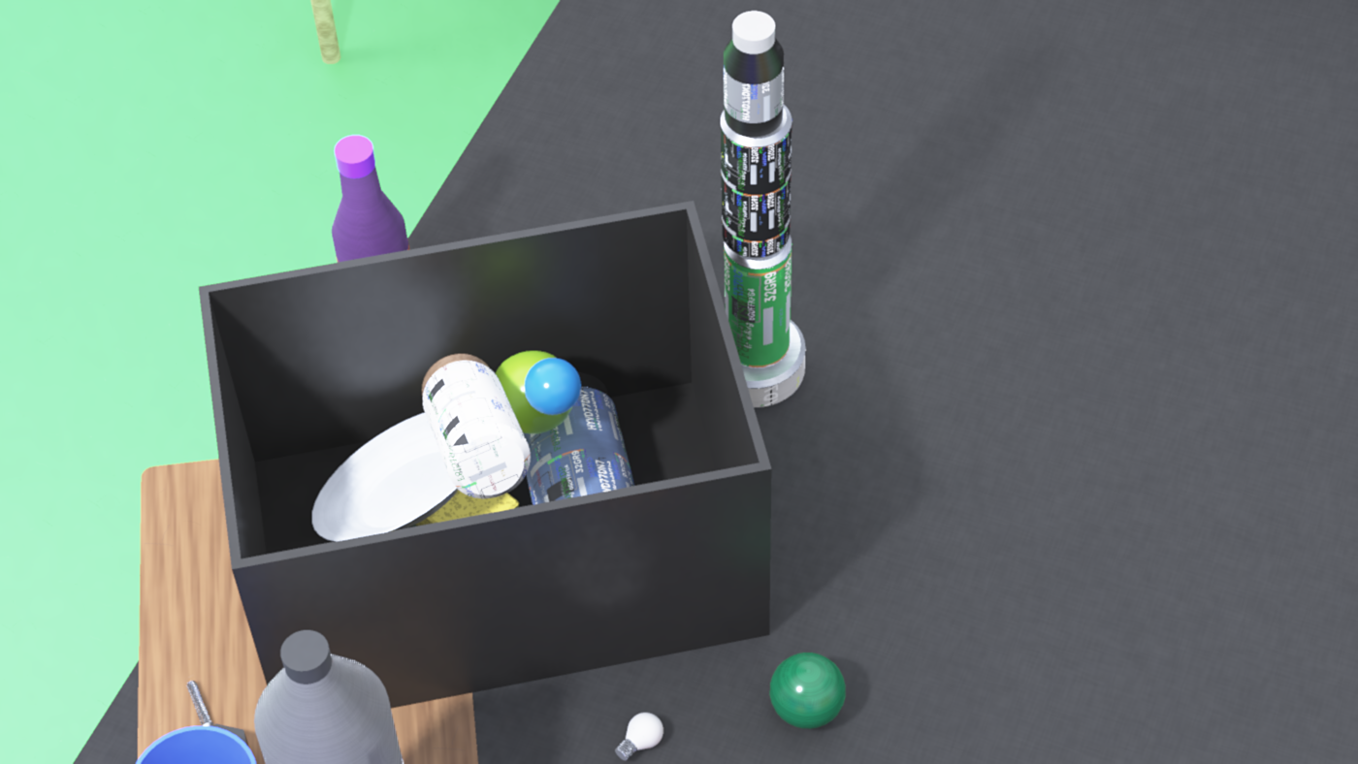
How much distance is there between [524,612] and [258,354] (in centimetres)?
30.4

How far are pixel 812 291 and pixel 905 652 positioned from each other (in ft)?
1.209

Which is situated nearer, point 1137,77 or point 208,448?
point 1137,77

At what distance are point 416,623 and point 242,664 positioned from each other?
0.616 ft

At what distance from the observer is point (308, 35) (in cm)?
366.7

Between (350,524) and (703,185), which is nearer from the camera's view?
(350,524)

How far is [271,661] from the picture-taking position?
1775mm

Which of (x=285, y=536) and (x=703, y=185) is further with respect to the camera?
(x=703, y=185)

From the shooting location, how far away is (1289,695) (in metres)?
1.849

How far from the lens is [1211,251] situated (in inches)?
83.51

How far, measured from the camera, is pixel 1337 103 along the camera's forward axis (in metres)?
2.226

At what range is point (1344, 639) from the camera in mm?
1878

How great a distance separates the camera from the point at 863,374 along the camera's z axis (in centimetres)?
204.7

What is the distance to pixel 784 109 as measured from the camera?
1.818m

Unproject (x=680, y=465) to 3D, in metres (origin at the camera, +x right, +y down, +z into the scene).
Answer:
(0.001, 0.068, 1.989)

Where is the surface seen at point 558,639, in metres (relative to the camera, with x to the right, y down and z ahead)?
(-0.091, 0.193, 1.833)

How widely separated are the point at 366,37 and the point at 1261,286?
1.891 meters
